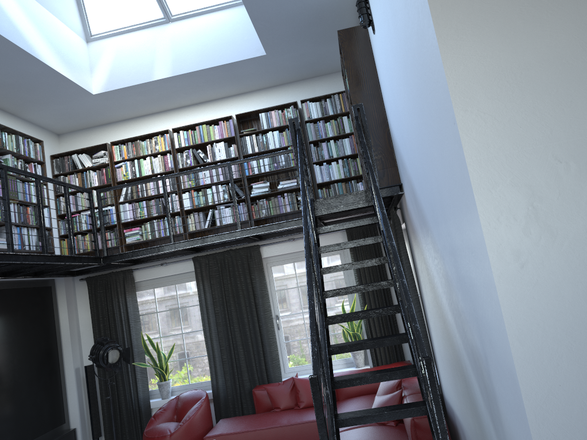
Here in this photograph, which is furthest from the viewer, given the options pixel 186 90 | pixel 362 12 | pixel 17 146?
pixel 186 90

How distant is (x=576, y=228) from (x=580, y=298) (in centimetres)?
27

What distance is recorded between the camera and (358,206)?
14.9 feet

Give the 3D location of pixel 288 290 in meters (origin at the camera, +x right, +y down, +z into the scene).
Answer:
(-0.07, 1.22, 6.86)

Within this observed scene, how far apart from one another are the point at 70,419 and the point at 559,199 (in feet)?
22.0

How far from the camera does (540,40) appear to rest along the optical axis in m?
2.12

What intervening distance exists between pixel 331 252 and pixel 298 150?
262 centimetres

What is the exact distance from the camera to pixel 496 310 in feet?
6.87

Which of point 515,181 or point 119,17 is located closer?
point 515,181

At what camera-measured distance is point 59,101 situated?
6.36 m

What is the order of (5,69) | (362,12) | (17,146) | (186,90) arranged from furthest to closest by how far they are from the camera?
(186,90)
(17,146)
(5,69)
(362,12)

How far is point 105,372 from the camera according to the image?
678 centimetres

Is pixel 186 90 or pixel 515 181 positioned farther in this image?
pixel 186 90

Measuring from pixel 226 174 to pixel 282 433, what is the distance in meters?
3.24

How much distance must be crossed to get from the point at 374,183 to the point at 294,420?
121 inches

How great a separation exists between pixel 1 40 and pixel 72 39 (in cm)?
133

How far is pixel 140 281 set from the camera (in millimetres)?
7112

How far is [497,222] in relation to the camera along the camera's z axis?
2049mm

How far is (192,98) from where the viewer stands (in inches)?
276

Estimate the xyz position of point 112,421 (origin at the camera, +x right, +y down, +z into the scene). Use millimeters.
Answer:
(-2185, 2679, 6118)

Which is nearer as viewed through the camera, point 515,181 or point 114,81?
point 515,181

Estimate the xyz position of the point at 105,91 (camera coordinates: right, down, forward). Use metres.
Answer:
(-2.33, -1.35, 6.31)

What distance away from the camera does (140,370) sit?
6730 mm
